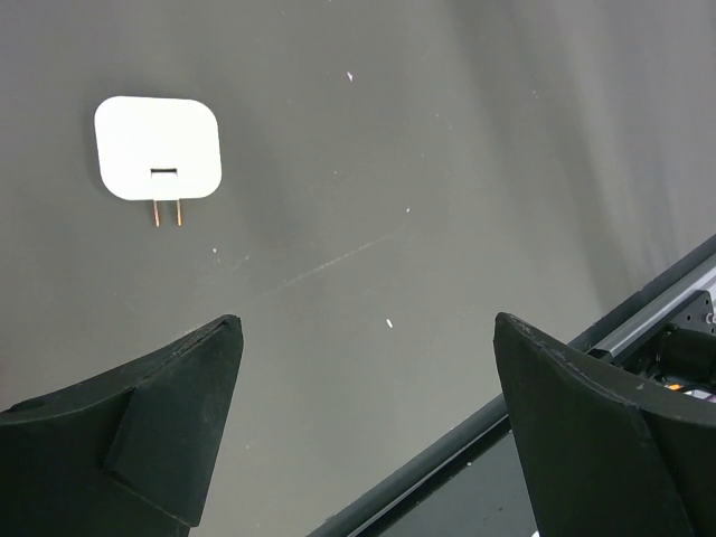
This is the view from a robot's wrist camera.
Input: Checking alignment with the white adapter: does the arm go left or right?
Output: left
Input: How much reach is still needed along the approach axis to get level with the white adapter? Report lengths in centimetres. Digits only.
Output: 13.3
